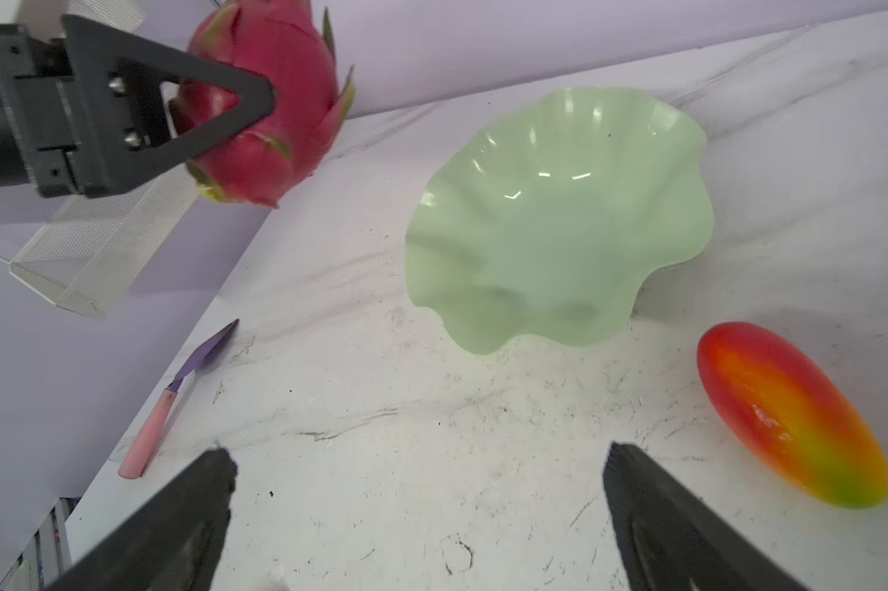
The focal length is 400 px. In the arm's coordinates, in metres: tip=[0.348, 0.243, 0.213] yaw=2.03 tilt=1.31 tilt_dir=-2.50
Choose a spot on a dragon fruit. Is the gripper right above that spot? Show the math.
Dragon fruit: pixel (258, 35)
Going straight down, the gripper lands at: (617, 571)
Offset right in the picture: about -0.047 m
Offset up in the picture: about 0.177 m
Picture right, in the arm's axes = (cos(yaw), sin(yaw)) = (cos(2.03), sin(2.03)) = (-0.443, 0.896)
Picture up, in the arm's axes = (-sin(yaw), cos(yaw)) = (-0.896, -0.443)
Move = offset right * picture right + offset up * picture up = -0.047 * (-0.443, 0.896) + 0.177 * (-0.896, -0.443) = (-0.138, -0.121) m
Target = tip + move = (0.348, 0.243) + (-0.138, -0.121) = (0.210, 0.122) m
Distance to move = sqrt((-0.138)^2 + (-0.121)^2) = 0.184 m
Lined up (within 0.02 m)? 0.184 >= 0.02, so no
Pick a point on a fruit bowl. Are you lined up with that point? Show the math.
Fruit bowl: pixel (569, 202)
Going straight down, the gripper lands at: (617, 571)
Offset right in the picture: about 0.047 m (measured in the arm's xy plane; from this camera angle, the point appears left of the landing spot)
Offset up in the picture: about 0.239 m
Picture right, in the arm's axes = (cos(yaw), sin(yaw)) = (cos(2.03), sin(2.03)) = (-0.443, 0.896)
Picture up, in the arm's axes = (-sin(yaw), cos(yaw)) = (-0.896, -0.443)
Move = offset right * picture right + offset up * picture up = 0.047 * (-0.443, 0.896) + 0.239 * (-0.896, -0.443) = (-0.235, -0.064) m
Target = tip + move = (0.348, 0.243) + (-0.235, -0.064) = (0.113, 0.179) m
Distance to move = sqrt((-0.235)^2 + (-0.064)^2) = 0.244 m
Lined up (within 0.02 m)? 0.244 >= 0.02, so no
